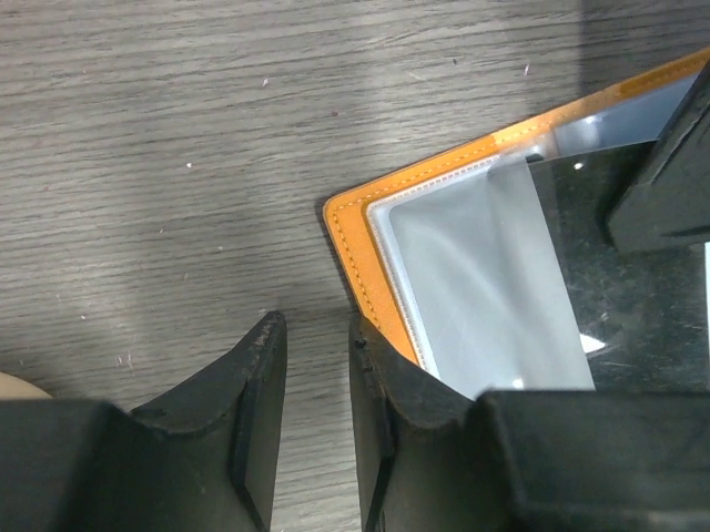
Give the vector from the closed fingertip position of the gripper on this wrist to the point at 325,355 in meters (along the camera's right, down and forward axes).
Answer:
(0.003, 0.010, 0.005)

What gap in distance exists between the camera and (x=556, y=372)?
0.157m

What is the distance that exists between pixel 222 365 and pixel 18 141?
0.302 ft

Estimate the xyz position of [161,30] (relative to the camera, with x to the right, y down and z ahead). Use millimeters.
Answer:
(-54, -66, 130)

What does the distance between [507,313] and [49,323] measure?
14.0 centimetres

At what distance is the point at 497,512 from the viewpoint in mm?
34

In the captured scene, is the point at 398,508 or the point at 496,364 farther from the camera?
the point at 496,364

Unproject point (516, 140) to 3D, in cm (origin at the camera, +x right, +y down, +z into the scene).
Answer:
(4.9, -3.9, 15.0)

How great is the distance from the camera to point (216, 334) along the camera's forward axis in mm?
147

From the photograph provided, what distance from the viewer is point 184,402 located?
7.7 cm

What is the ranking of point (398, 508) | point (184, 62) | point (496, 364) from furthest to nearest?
point (496, 364), point (184, 62), point (398, 508)

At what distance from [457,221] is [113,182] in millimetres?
103

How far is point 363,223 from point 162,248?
61 mm

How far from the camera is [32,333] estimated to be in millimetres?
137

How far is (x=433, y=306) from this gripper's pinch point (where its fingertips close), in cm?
3.7

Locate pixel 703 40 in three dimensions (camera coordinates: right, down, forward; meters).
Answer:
(0.110, -0.072, 0.159)

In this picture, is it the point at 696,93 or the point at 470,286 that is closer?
the point at 696,93

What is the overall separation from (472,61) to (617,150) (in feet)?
0.163

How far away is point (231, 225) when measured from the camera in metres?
0.142

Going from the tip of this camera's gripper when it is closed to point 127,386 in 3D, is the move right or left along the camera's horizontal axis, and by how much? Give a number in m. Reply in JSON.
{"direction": "left", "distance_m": 0.059}

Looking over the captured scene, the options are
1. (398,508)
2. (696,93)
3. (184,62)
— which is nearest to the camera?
(398,508)

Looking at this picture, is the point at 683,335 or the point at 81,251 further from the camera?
the point at 683,335

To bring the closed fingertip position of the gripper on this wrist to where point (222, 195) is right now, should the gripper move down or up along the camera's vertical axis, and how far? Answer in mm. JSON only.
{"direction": "up", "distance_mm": 40}

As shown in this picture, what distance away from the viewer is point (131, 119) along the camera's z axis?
13.2 centimetres

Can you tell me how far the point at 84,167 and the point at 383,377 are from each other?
0.342ft

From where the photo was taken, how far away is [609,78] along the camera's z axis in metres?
0.155

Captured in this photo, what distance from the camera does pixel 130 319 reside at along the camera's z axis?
14.1 cm
